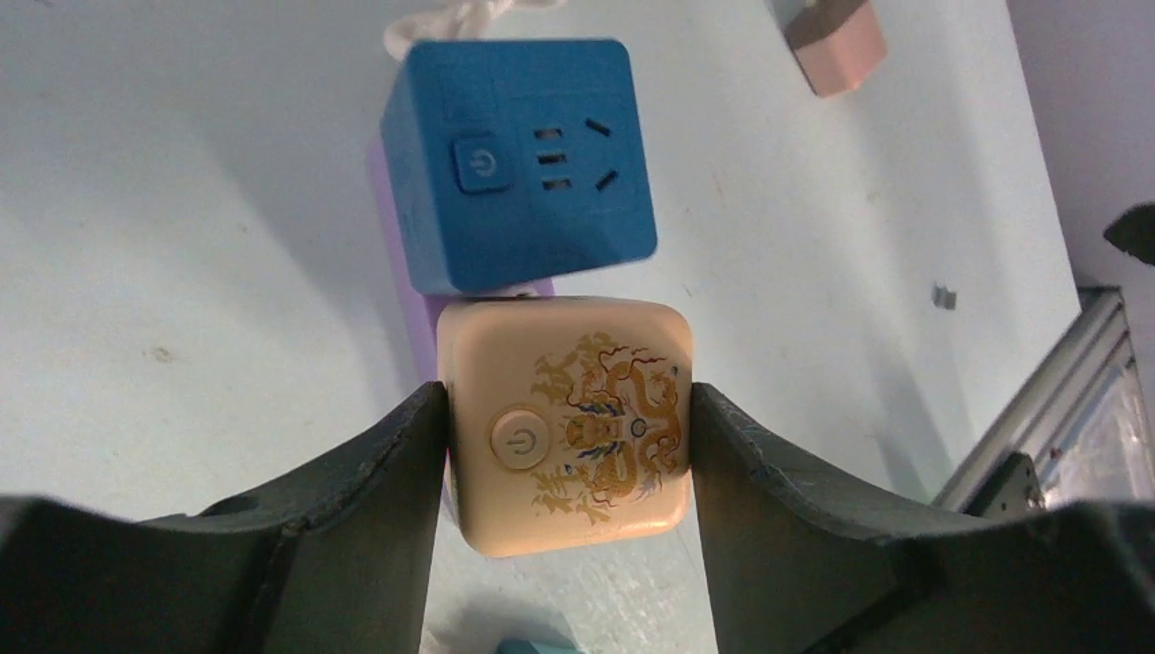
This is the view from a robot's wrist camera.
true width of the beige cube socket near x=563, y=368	5 cm
